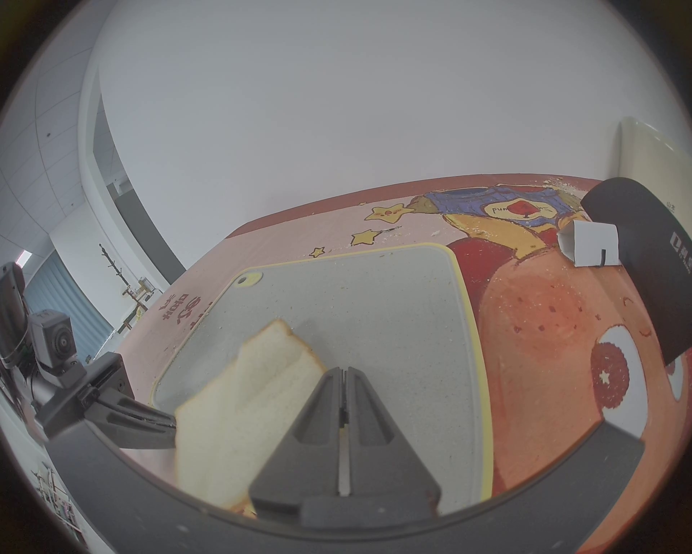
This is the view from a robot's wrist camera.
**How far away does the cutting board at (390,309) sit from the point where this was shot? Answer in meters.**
Looking through the camera, the cutting board at (390,309) is about 0.12 meters away.

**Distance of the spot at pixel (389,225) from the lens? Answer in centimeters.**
From where the picture was taken, the spot at pixel (389,225) is about 22 centimeters away.

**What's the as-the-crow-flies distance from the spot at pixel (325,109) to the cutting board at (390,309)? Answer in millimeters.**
A straight line from the spot at pixel (325,109) to the cutting board at (390,309) would be 413 millimeters long.

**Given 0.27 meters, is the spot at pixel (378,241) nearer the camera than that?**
Yes

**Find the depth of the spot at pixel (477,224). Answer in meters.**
Relative to the camera, the spot at pixel (477,224) sits at a depth of 0.17 meters.

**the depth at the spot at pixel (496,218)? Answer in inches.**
The spot at pixel (496,218) lies at roughly 6 inches from the camera.

